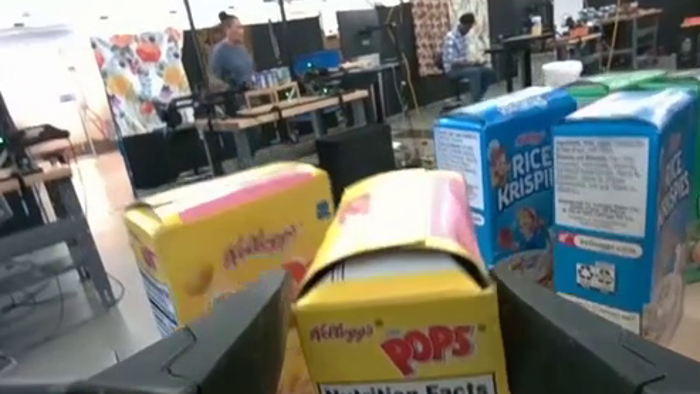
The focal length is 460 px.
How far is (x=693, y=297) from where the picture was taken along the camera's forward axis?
0.876 feet

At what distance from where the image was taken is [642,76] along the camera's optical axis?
29.8 cm

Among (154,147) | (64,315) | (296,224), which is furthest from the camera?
(154,147)

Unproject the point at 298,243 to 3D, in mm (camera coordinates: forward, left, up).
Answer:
(184, 20, -19)

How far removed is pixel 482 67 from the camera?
5.025m

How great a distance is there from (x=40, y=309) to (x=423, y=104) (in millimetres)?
4111

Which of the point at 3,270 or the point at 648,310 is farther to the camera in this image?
the point at 3,270

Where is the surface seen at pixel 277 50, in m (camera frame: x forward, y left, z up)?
(3.912, 0.610, 1.230)

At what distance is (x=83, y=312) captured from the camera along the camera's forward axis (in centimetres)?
271.2

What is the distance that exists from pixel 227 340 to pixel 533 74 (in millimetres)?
5499

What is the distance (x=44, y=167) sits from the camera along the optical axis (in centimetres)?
297.1

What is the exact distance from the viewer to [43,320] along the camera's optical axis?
106.57 inches

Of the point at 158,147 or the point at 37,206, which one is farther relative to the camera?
the point at 158,147

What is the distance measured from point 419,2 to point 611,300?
528.5cm

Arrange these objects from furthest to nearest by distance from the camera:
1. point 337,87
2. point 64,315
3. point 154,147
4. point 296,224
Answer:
point 154,147
point 337,87
point 64,315
point 296,224

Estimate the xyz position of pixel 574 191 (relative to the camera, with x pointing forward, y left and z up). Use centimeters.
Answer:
(20.2, -9.9, 0.2)

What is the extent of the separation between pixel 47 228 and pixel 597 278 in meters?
3.476

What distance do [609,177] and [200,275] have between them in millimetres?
168

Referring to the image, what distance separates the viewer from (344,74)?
149.94 inches

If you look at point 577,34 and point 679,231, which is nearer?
point 679,231

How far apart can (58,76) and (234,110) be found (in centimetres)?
243.6

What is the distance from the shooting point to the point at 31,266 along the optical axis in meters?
3.289

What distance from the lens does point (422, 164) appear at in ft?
13.686
